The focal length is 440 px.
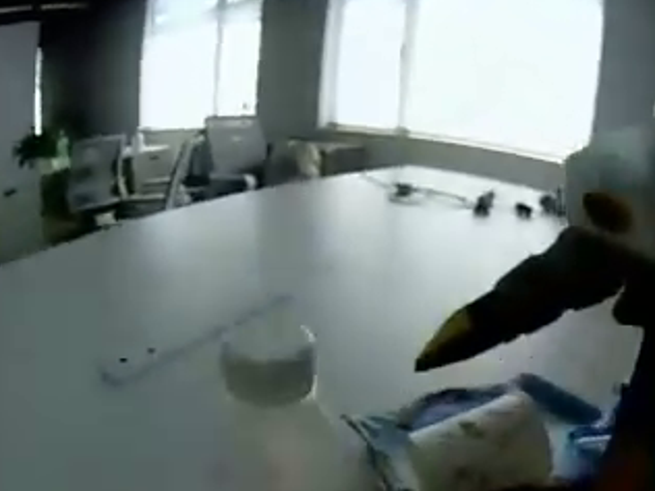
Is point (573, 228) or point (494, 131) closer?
point (573, 228)

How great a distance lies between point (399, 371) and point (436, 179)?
4.737 feet

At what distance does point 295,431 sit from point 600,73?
2.452 metres

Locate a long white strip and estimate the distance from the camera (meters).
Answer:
(189, 344), 0.475 meters

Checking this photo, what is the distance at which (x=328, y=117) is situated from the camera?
120.69 inches

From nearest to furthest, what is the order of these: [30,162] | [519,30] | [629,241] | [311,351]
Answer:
1. [311,351]
2. [629,241]
3. [519,30]
4. [30,162]

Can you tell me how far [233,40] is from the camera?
346.8 cm

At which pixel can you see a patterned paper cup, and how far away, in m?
[481, 444], 0.235 m

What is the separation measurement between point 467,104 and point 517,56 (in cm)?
43.0

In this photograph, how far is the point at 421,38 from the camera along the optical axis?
8.313 ft

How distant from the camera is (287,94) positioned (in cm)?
322.3

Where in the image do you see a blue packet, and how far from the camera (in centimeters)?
(564, 402), 33.9 centimeters

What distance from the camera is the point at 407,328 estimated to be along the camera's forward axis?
0.524 metres

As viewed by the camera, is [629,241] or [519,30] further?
[519,30]

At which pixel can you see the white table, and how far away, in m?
(86, 407), 0.358 m

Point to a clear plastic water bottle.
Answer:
[282, 471]

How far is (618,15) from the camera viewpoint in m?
1.717

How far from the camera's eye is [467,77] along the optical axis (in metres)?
2.421

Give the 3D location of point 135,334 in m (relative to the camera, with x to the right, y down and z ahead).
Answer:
(-0.236, 0.098, 0.495)

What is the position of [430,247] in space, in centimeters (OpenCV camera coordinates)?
(20.1, 0.2, 85.3)

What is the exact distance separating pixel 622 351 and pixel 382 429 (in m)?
0.386

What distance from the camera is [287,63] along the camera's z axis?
316.6 cm
